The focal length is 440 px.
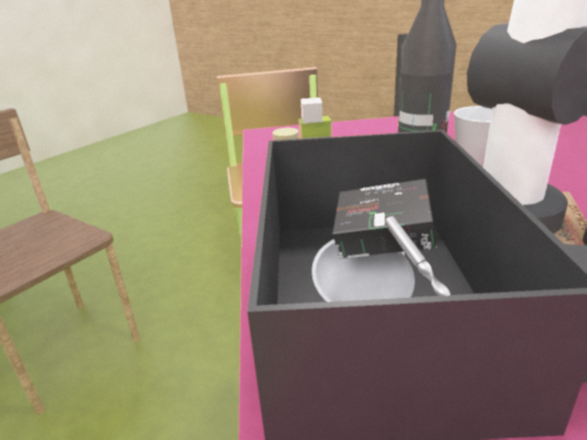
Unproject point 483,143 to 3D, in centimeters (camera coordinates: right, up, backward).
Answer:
(27.7, 11.1, -64.5)

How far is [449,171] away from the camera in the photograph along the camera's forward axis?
1.565 ft

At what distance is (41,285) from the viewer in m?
2.059

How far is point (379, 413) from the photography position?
284mm

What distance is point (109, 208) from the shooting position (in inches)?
108.49

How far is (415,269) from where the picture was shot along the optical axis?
0.468m

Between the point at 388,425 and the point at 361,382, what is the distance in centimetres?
4.5

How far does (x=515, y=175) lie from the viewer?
501 mm

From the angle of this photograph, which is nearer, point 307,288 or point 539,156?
point 307,288

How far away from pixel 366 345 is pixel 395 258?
157 mm

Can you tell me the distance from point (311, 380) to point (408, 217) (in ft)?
0.515

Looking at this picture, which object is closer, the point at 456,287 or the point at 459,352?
the point at 459,352

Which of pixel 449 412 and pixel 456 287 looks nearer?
pixel 449 412

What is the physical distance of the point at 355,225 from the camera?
37.0cm

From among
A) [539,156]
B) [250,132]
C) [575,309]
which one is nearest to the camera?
[575,309]

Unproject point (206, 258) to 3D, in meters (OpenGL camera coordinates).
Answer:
(-0.426, -0.192, -2.177)

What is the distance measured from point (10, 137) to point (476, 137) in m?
1.526

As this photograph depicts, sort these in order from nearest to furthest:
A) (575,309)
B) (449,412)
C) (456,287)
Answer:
1. (575,309)
2. (449,412)
3. (456,287)

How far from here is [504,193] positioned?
1.155ft

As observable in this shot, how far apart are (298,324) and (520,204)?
0.202 m

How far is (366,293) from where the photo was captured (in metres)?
0.384

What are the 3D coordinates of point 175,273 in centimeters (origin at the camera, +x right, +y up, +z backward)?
(-55.4, -25.2, -208.1)

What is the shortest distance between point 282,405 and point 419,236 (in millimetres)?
169
